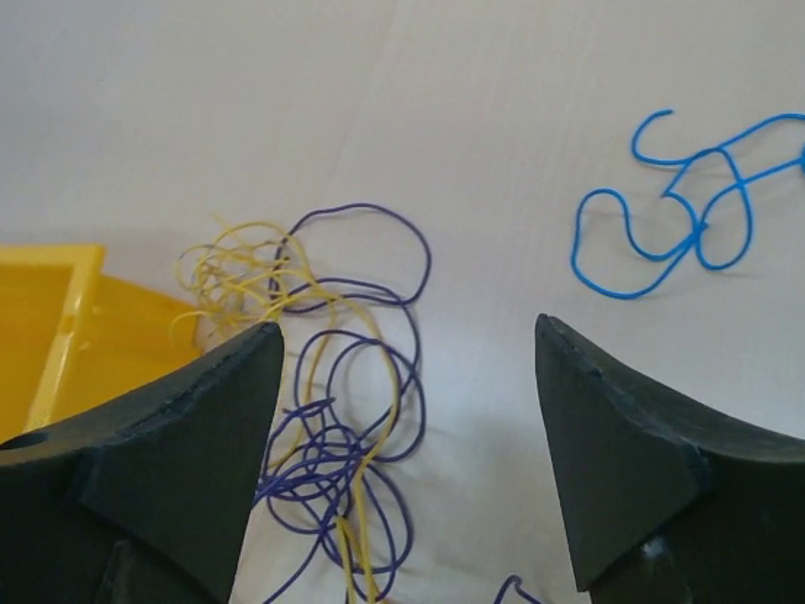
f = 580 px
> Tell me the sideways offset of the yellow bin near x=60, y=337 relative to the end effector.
left by 140 mm
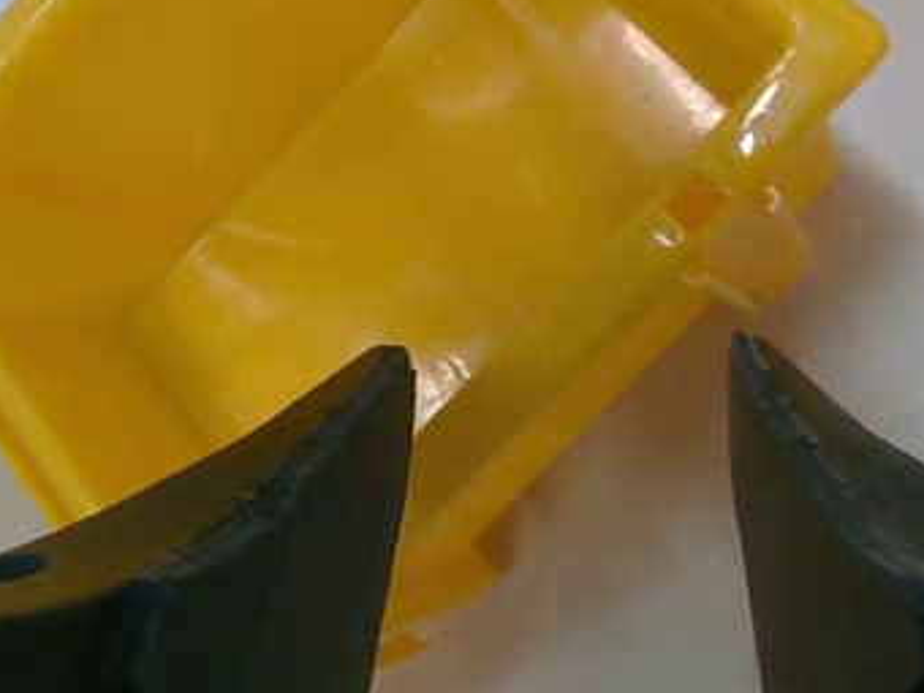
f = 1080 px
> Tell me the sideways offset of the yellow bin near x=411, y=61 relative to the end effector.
left by 39 mm
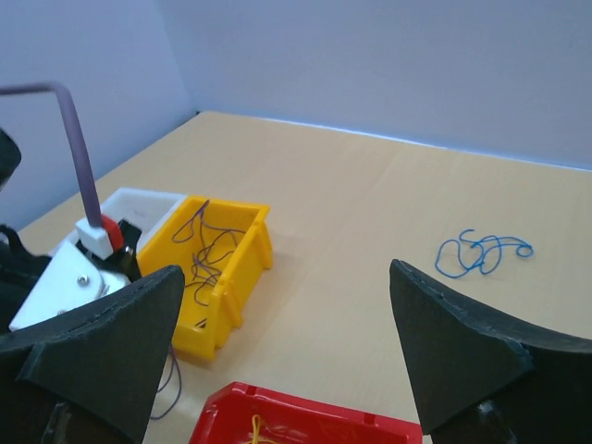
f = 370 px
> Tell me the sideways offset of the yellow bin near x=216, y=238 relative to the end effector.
left by 102 mm
